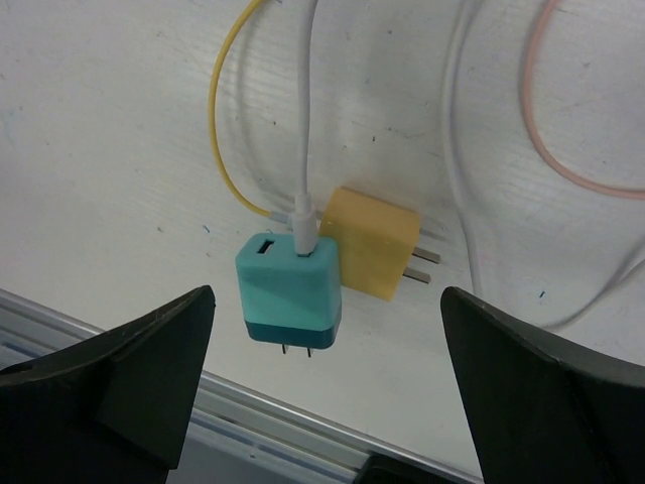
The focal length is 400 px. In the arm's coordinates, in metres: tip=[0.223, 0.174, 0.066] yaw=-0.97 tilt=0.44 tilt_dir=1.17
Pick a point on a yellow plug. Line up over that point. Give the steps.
Yellow plug: at (371, 245)
Spot straight below the gripper: (333, 281)
Gap right in the image ≈ 0.011 m
Gap up in the image ≈ 0.006 m
Image right, in the arm's axes = (cos(yaw), sin(yaw)) = (cos(-0.97), sin(-0.97)) = (0.565, -0.825)
Image up, in the arm's axes = (-sin(yaw), cos(yaw)) = (0.825, 0.565)
Move = gap right * image right + gap up * image up = 0.011 * (0.565, -0.825) + 0.006 * (0.825, 0.565) = (0.011, -0.006) m
Target = tip + move = (0.223, 0.174) + (0.011, -0.006) = (0.234, 0.168) m
Distance to move = sqrt(0.011^2 + (-0.006)^2) = 0.013 m
Lined up before the move (within 0.02 m)? 0.013 < 0.02, so yes
